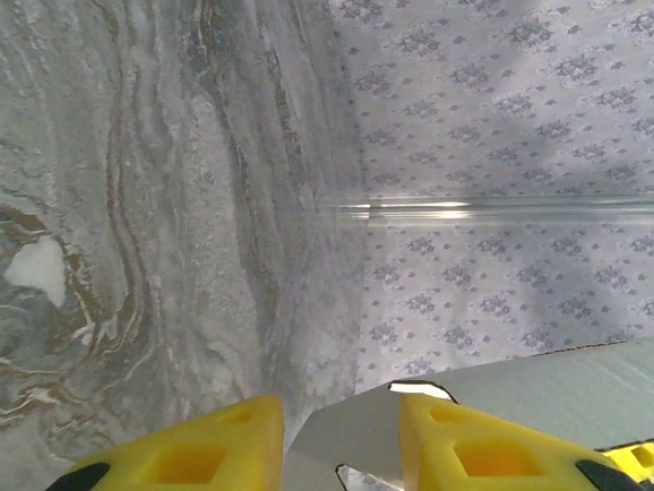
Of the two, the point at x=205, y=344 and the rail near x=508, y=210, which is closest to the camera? The point at x=205, y=344.
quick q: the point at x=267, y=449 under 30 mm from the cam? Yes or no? No.
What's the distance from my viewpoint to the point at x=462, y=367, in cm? ~74.1 cm.
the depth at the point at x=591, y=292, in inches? ~29.5 in.
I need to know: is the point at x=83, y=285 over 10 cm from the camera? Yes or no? Yes.
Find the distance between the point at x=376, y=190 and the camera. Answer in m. ~0.851 m.
